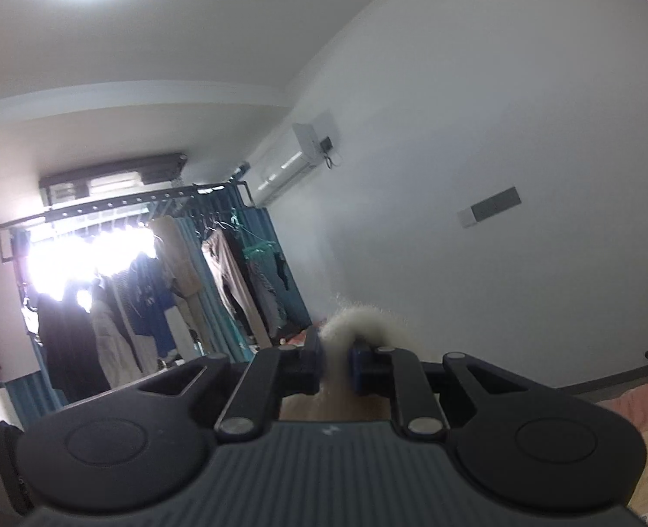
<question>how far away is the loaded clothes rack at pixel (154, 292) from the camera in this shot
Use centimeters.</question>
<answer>144.8 centimeters.</answer>
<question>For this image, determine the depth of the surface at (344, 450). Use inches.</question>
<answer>2.0 inches.</answer>
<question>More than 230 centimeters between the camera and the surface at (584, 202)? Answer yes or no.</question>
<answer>No.</answer>
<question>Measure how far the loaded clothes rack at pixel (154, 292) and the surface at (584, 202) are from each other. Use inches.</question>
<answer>84.8 inches.</answer>
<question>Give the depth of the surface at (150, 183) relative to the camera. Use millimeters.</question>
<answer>1918 millimeters.</answer>
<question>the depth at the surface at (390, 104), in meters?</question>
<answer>1.680 meters.</answer>
